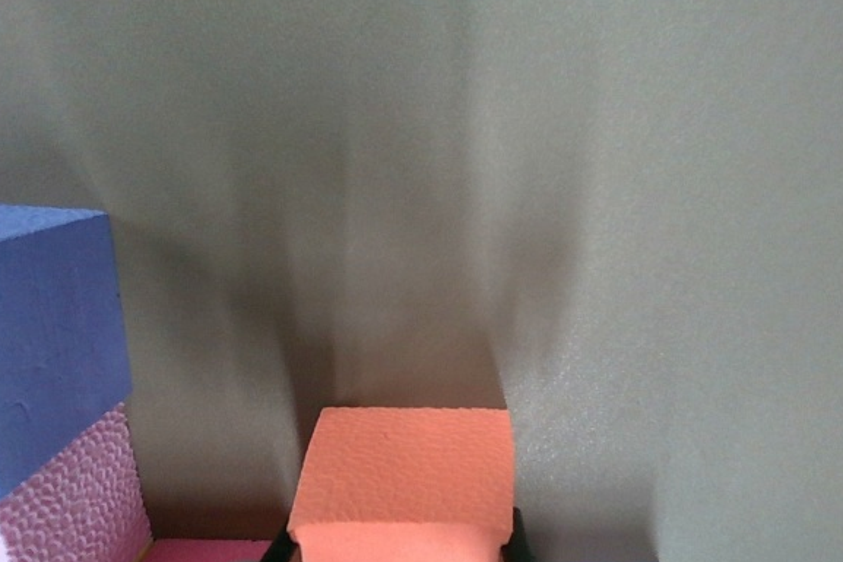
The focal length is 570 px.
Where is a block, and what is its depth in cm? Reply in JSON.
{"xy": [399, 526], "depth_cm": 13.1}
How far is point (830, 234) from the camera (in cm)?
16.0
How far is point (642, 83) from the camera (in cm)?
14.8
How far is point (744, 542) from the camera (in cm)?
19.9
